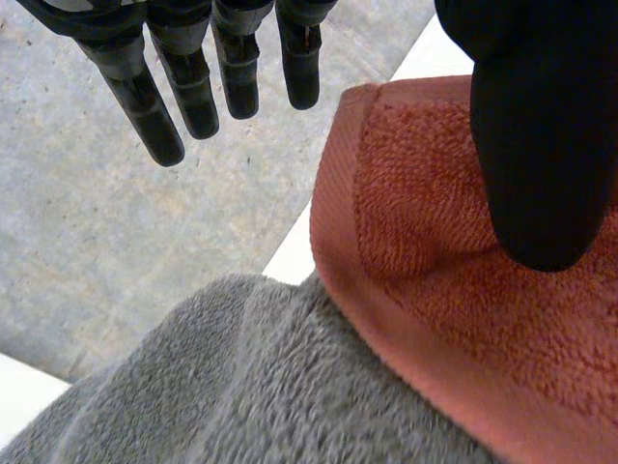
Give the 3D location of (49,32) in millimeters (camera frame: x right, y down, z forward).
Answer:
(-297, -232, 429)

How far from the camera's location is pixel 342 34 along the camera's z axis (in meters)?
0.520

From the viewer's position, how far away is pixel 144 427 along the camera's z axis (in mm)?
174

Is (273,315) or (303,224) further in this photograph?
(303,224)

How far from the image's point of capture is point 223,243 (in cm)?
50.9

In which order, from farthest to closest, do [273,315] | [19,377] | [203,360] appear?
1. [19,377]
2. [203,360]
3. [273,315]

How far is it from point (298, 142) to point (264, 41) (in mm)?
137

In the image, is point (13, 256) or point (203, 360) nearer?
point (203, 360)

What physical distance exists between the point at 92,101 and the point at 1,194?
0.150m

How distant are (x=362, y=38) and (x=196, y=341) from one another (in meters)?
0.491

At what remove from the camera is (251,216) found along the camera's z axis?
1.689 ft

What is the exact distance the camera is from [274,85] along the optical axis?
0.504 meters

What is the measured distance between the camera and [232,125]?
49.5 cm

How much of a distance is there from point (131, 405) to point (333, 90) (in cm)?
46.4

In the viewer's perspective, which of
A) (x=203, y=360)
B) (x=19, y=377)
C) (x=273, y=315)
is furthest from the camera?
(x=19, y=377)

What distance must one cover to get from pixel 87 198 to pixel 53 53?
0.168m

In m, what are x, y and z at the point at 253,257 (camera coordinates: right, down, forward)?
(-0.077, 0.031, 0.522)

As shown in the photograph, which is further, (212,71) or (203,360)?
(212,71)

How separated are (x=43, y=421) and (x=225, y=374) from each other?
123 millimetres

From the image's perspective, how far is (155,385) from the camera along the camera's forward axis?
0.180 metres

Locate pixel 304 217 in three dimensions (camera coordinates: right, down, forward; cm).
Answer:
(-0.7, -2.5, 51.2)

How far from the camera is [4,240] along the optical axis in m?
0.441

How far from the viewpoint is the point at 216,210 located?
502 millimetres
